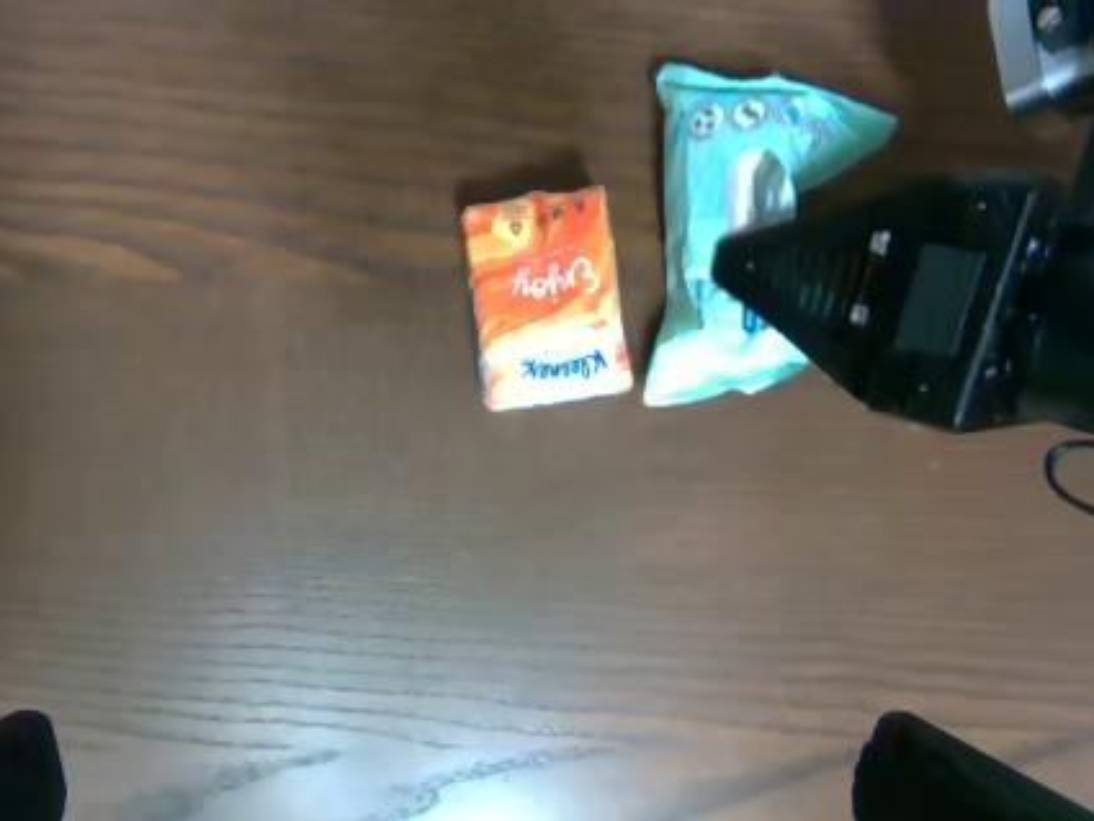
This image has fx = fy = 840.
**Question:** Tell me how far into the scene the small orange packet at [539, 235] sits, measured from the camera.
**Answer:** Roughly 295 millimetres from the viewpoint.

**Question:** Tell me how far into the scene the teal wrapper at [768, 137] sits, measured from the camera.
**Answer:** Roughly 285 millimetres from the viewpoint.

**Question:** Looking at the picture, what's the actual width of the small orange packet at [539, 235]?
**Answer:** 50 millimetres, roughly.

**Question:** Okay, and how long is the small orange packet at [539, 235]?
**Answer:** Maybe 76 millimetres.

